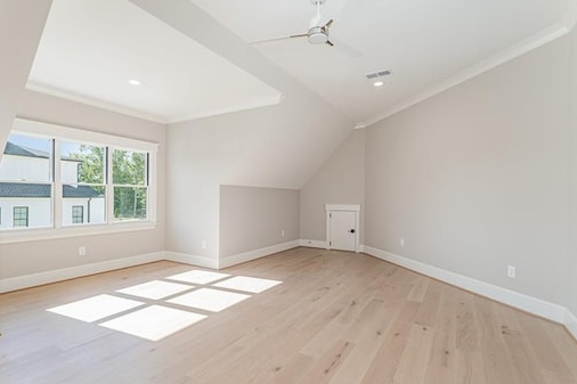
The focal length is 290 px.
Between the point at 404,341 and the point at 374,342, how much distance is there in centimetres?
25

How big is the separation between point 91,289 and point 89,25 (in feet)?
9.53

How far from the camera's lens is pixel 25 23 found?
69.1 inches

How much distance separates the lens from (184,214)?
5.07m

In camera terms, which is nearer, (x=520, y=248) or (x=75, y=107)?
(x=520, y=248)

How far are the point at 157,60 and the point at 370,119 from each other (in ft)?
13.5

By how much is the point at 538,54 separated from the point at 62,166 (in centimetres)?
575

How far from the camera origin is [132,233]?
4.76m

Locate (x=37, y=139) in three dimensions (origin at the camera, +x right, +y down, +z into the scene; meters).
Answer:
(-3.25, -0.67, 3.75)

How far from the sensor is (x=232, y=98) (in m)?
4.07

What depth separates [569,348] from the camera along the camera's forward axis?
2319mm

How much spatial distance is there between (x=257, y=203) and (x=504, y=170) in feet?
12.6

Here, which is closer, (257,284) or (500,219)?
(500,219)

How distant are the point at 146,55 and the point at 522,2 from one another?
326 cm

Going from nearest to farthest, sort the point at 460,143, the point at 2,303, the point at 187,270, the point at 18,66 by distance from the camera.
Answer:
the point at 18,66 → the point at 2,303 → the point at 460,143 → the point at 187,270

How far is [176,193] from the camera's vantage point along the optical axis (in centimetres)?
515

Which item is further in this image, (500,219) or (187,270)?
(187,270)

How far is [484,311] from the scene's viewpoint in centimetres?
301

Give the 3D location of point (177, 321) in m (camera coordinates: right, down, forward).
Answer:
(-1.05, 1.22, 2.70)

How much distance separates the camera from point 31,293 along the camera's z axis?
3.36 metres

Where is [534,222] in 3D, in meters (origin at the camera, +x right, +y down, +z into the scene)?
(2.46, 0.31, 2.98)

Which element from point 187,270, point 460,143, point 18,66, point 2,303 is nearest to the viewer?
point 18,66

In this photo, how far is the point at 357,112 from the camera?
17.7ft
